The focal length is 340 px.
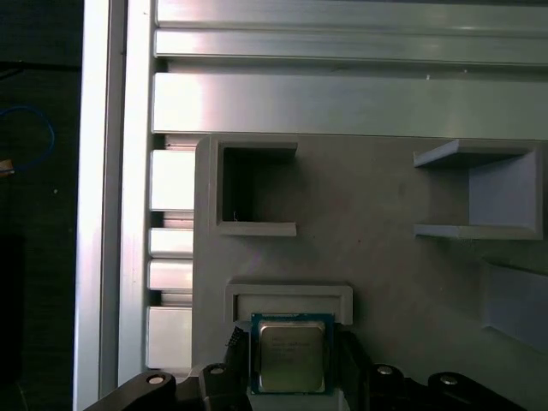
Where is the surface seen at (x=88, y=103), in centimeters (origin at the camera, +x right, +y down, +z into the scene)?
(-9.5, -5.5, 17.2)

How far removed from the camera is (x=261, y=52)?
17.4 cm

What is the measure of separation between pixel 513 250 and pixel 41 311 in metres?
1.21

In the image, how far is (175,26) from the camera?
17.4cm

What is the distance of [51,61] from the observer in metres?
1.03

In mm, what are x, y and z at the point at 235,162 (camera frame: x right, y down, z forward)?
(-18, -21, 152)

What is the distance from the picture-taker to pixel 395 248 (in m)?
0.17

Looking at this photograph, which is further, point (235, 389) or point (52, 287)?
point (52, 287)

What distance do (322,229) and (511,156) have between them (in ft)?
0.28

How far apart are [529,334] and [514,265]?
40 millimetres

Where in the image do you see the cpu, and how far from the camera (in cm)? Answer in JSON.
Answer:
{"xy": [291, 356], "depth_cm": 15.0}

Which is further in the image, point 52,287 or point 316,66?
point 52,287

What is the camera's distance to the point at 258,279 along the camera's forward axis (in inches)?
6.48

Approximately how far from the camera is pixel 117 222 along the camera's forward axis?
0.572 feet

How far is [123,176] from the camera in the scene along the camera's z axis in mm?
172

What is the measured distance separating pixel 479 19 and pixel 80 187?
22.4 cm

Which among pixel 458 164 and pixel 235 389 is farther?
pixel 458 164

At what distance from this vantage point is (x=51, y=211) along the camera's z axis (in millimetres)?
1018
